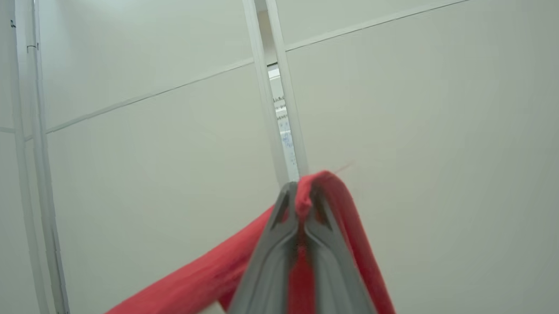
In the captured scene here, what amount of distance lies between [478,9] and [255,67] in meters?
0.683

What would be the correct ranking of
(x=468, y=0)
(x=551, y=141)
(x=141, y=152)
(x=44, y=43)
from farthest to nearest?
(x=44, y=43), (x=141, y=152), (x=468, y=0), (x=551, y=141)

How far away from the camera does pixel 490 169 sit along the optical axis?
685 mm

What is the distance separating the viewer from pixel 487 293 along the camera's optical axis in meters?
0.642

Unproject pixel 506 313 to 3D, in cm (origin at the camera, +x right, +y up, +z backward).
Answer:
(59.3, -41.0, -62.4)

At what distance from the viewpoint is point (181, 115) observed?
2.977 ft

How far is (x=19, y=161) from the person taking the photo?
1048mm

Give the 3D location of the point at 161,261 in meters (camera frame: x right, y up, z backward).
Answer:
(-0.400, -0.356, -0.903)

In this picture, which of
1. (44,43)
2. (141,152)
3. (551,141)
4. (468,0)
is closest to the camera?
(551,141)

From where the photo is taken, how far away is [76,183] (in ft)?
3.308

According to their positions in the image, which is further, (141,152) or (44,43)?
(44,43)

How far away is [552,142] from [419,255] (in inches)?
18.48

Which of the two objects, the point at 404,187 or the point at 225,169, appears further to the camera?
the point at 225,169

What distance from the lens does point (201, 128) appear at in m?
0.887

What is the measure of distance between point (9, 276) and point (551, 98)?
183.1 centimetres

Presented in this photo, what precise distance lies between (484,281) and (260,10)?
105.2cm

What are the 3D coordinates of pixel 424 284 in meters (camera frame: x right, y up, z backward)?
(0.400, -0.352, -0.688)

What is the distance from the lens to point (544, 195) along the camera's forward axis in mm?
639

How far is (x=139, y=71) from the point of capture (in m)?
0.971

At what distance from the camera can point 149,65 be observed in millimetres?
962

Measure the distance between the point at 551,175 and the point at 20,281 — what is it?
1.750m

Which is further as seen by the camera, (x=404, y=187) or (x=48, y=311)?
(x=48, y=311)

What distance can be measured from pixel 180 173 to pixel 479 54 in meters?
0.984
